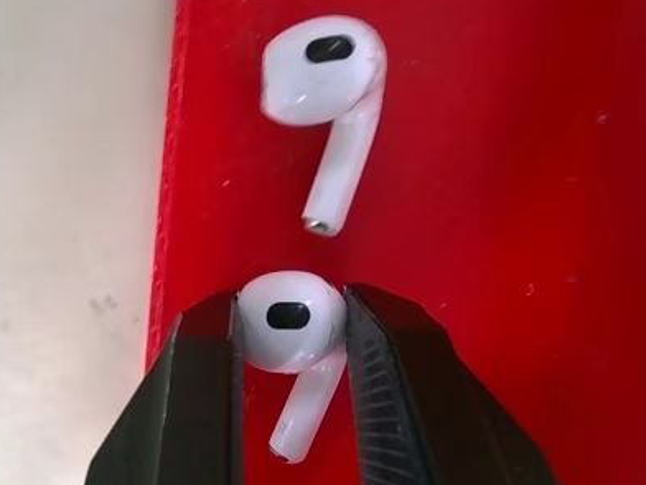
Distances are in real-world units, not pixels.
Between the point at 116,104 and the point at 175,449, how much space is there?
6.7cm

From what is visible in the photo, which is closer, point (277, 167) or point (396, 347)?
point (396, 347)

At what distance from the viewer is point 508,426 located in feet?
0.225

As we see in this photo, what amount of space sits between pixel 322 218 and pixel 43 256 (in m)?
0.049

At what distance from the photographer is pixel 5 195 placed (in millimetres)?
109

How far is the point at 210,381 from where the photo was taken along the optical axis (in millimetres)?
71

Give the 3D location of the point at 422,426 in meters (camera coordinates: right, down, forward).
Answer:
(0.010, 0.018, 0.066)

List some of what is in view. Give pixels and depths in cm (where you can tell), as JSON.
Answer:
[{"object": "earbud", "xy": [292, 342], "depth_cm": 9.6}, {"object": "red tray", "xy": [501, 159]}]

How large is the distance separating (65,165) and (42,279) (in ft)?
0.067

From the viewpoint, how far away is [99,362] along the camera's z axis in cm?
11.2

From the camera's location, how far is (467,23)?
115mm

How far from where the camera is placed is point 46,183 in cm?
11.0

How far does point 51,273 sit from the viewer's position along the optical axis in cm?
10.9

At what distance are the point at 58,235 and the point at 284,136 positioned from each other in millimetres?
43

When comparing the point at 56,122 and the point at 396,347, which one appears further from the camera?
the point at 56,122

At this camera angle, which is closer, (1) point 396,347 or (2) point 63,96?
(1) point 396,347

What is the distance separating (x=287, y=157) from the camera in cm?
11.1

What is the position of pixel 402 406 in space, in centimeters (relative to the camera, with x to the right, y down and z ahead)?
(0.8, 1.7, 6.9)
